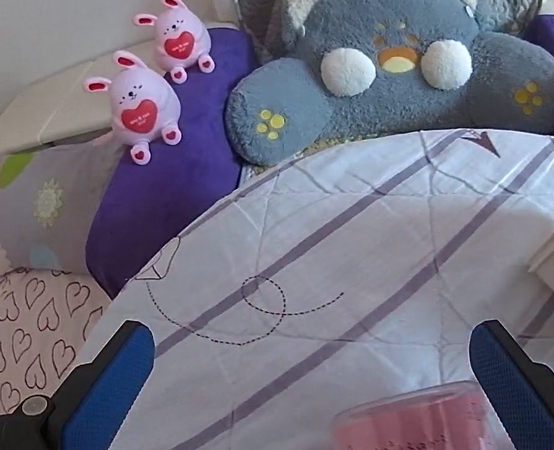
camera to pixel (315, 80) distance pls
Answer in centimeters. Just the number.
66.7
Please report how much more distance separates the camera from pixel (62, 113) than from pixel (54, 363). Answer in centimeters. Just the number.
27.4
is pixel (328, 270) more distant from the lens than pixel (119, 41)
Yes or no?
No.
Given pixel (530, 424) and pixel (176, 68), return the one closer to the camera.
pixel (530, 424)
